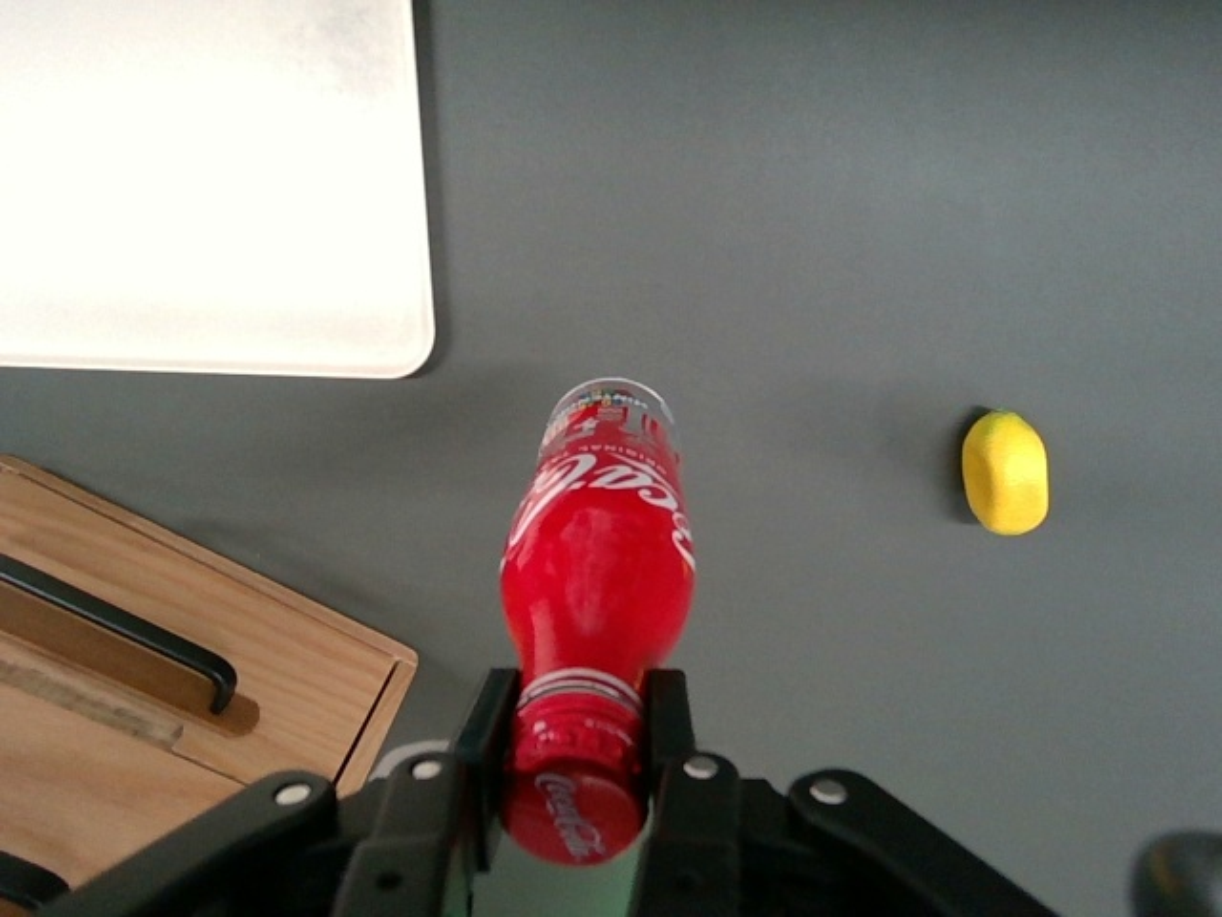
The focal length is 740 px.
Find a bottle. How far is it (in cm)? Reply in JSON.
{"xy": [600, 564], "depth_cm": 16.6}
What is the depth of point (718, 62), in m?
0.416
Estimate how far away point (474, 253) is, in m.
0.461
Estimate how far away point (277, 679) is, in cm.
48.9
